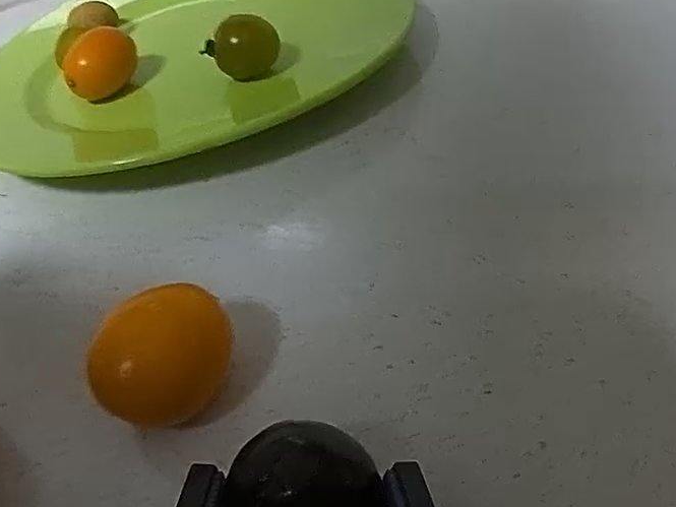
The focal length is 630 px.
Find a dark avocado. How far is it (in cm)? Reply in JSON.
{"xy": [304, 501], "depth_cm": 10.8}
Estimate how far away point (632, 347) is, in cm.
14.6
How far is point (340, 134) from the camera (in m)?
0.219
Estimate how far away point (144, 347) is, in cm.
13.5
